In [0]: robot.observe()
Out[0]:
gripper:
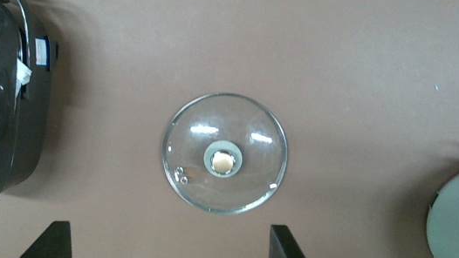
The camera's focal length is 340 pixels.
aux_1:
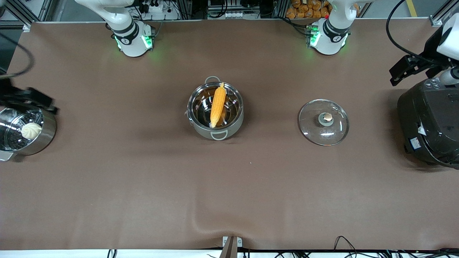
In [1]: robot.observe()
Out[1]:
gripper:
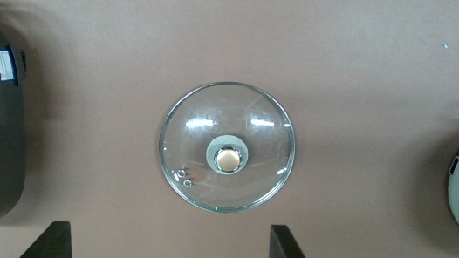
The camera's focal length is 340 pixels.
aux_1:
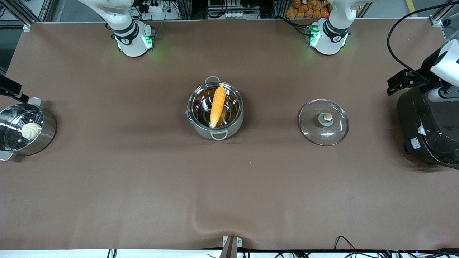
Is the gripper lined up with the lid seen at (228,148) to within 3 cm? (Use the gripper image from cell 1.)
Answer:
no
